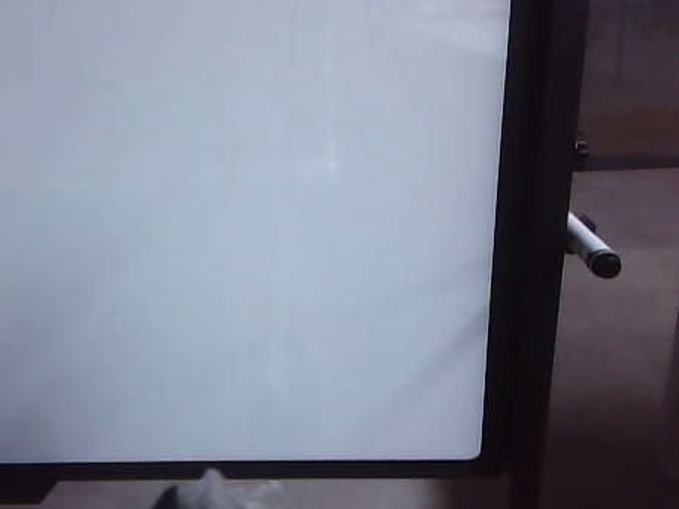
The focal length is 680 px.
If you read the photo like a line of Hebrew text, does the black cap at <608, 266> come after or before the middle? Before.
After flipping this image so top swaps with bottom, is the whiteboard at <126, 161> on the left or right? Left.
